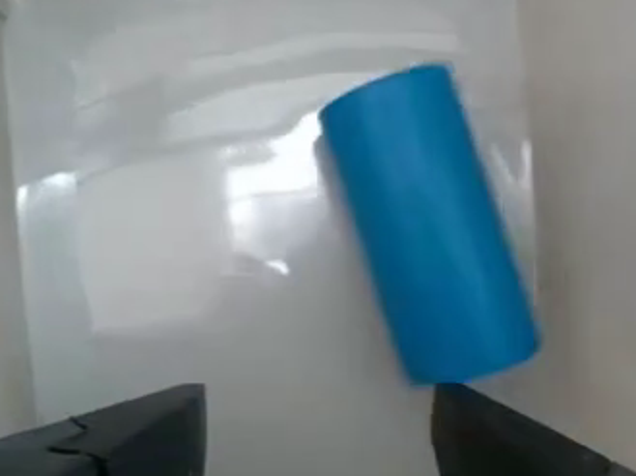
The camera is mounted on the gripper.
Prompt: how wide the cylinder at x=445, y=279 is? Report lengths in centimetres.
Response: 2.8 cm

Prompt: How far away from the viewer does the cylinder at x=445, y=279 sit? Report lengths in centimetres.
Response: 12.5 cm

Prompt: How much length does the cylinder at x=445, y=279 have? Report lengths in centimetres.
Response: 6.2 cm

